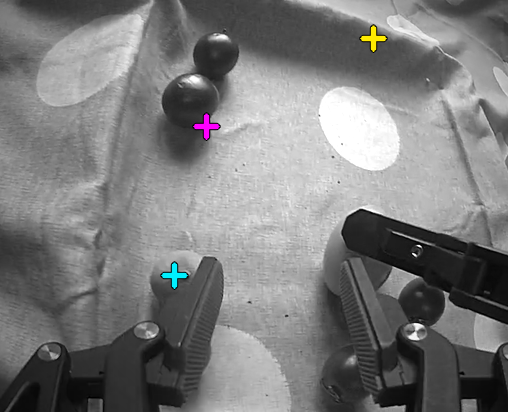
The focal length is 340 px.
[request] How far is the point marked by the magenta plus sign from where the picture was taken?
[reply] About 0.181 m
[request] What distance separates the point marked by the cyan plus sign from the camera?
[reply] About 0.123 m
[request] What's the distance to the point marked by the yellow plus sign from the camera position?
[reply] About 0.228 m
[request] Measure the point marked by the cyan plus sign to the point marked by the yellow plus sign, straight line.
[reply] About 0.224 m
